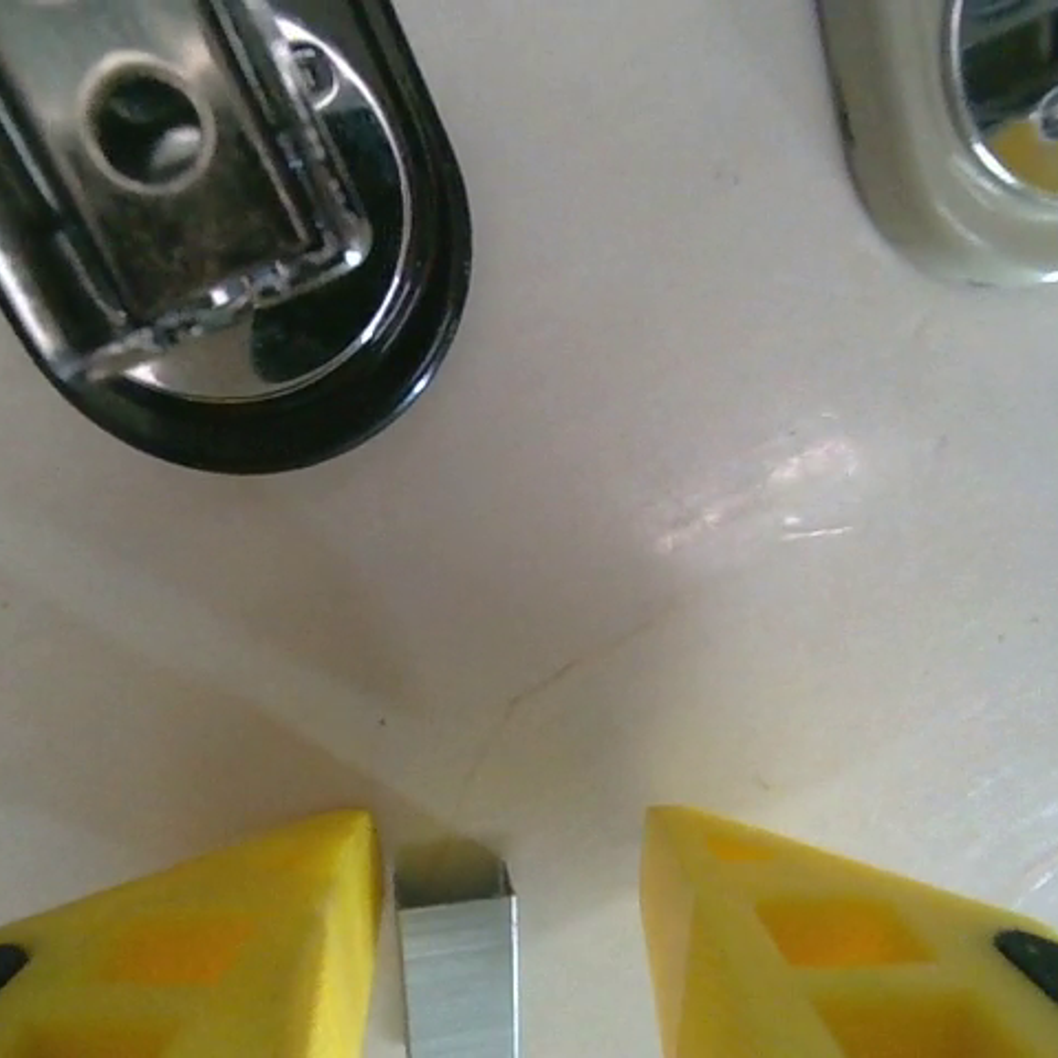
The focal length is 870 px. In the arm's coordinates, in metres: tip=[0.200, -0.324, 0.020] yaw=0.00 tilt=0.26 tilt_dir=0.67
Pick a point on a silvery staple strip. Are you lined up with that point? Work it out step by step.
Silvery staple strip: at (455, 970)
Spot straight below the gripper: (502, 838)
Gap right in the picture ≈ -0.007 m
Gap up in the picture ≈ -0.014 m
Picture right, in the arm's axes = (cos(yaw), sin(yaw)) = (cos(0.00), sin(0.00)) = (1.000, 0.000)
Picture up, in the arm's axes = (-sin(yaw), cos(yaw)) = (0.000, 1.000)
Move = gap right · picture right + gap up · picture up = -0.007 · (1.000, 0.000) + (-0.014) · (0.000, 1.000) = (-0.007, -0.014) m
New position = tip + move = (0.200, -0.324) + (-0.007, -0.014) = (0.193, -0.338) m
Length of the move = √((-0.007)² + (-0.014)²) = 0.016 m
Lined up (within 0.02 m)? 0.016 < 0.02, so yes
